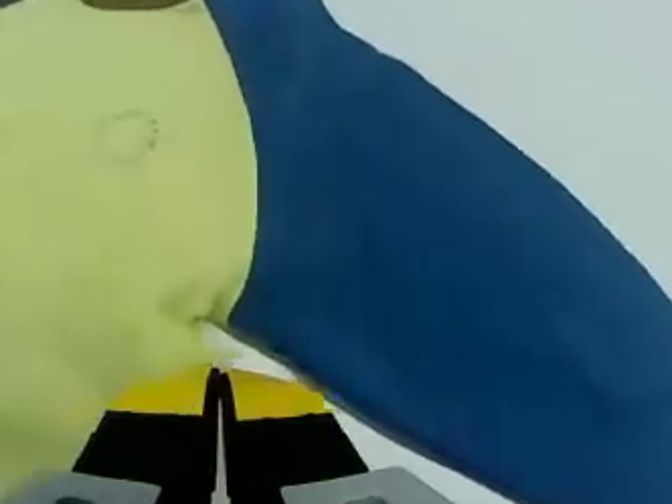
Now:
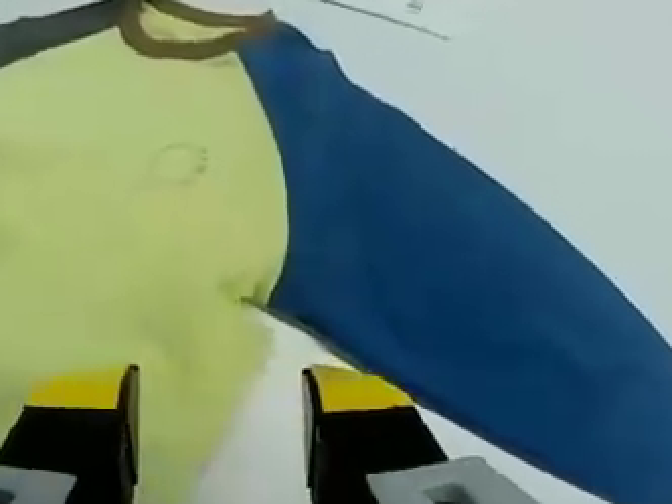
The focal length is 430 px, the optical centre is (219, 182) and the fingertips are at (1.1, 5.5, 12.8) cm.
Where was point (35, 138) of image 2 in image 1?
out of view
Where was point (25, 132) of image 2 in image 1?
out of view
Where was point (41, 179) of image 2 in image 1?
out of view
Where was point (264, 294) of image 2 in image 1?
[228, 298]
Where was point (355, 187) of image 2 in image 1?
[341, 156]
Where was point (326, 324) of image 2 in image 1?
[302, 337]
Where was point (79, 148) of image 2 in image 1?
[15, 122]
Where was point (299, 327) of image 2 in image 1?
[269, 341]
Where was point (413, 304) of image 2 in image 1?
[417, 311]
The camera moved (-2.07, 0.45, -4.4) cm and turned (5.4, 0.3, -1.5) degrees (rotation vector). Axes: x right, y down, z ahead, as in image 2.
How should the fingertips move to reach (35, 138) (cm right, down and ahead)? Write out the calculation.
In image 1: out of view, so can't triangulate
Estimated depth ≈ 27.3 cm
Right of the camera ≈ -12.6 cm
Down from the camera ≈ -3.0 cm
Offset = (right, down, depth) - fingertips = (-12.6, -3.0, 27.3) - (1.1, 5.5, 12.8) = (-13.7, -8.5, 14.5) cm
Would the fingertips close on that exact spot? no
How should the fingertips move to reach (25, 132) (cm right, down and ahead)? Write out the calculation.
In image 1: out of view, so can't triangulate
Estimated depth ≈ 27.9 cm
Right of the camera ≈ -13.7 cm
Down from the camera ≈ -3.5 cm
Offset = (right, down, depth) - fingertips = (-13.7, -3.5, 27.9) - (1.1, 5.5, 12.8) = (-14.8, -9.0, 15.1) cm
Would the fingertips close on that exact spot? no
